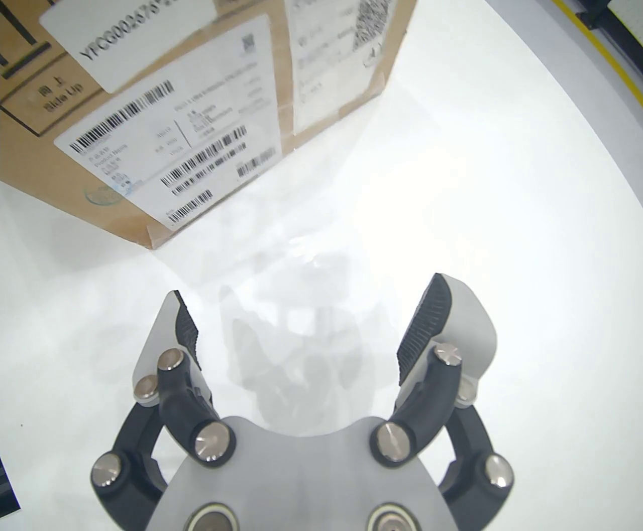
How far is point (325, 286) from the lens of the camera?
0.596 feet

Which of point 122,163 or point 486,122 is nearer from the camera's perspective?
point 122,163

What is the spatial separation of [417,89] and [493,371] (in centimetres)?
24.8

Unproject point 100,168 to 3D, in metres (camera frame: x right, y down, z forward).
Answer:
(-0.097, -0.046, 0.105)

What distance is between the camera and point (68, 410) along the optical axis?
0.531ft

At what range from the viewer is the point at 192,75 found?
0.096 metres

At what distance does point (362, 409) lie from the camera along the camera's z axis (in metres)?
0.167

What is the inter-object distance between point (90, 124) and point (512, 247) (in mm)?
271

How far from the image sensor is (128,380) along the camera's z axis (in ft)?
0.549

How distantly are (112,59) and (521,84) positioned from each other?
1.095 feet

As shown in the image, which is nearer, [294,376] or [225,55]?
[225,55]

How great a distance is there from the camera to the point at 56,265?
0.592ft

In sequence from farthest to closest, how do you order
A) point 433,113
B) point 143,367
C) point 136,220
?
point 433,113
point 136,220
point 143,367

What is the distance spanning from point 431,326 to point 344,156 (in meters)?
0.164

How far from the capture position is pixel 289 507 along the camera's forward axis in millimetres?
46

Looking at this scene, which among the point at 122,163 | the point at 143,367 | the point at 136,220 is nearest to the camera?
the point at 143,367

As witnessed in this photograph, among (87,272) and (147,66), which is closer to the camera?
(147,66)

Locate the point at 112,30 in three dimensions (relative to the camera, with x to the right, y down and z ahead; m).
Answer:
(-0.065, -0.076, 0.067)

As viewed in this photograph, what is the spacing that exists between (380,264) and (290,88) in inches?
5.15

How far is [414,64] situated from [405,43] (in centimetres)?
2.8

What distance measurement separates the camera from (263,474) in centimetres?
5.0

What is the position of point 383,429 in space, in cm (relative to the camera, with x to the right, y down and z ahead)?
(1.5, 3.6, 5.4)

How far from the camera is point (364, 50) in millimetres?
149
